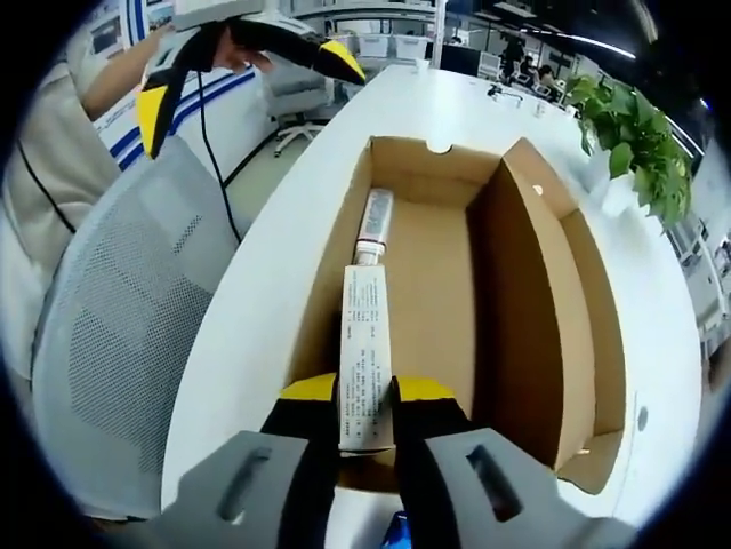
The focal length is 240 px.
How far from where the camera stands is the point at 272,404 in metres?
0.171

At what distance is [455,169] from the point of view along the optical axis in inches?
9.56

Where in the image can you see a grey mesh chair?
[126,332]

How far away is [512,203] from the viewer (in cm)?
19.5

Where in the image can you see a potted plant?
[634,126]

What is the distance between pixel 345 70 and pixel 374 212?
5.68 inches

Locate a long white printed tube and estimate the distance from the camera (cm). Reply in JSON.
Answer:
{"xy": [366, 332], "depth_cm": 13.3}

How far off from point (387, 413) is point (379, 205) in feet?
0.667

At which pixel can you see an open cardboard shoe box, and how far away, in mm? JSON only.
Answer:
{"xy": [548, 320], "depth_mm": 124}

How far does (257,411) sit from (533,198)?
0.344 metres

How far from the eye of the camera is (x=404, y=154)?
23.9cm

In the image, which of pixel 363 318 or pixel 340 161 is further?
pixel 340 161

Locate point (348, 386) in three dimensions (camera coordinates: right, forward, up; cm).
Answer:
(-0.9, 11.1, -5.8)

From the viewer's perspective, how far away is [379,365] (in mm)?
120

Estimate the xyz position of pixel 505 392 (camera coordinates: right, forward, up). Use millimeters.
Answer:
(107, 145, -94)

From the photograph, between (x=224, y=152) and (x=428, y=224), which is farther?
(x=224, y=152)

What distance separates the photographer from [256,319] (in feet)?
0.704

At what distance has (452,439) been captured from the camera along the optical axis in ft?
0.174

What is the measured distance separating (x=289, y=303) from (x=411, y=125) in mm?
445

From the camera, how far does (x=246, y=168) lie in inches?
67.85

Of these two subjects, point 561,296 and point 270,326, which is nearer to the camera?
point 561,296
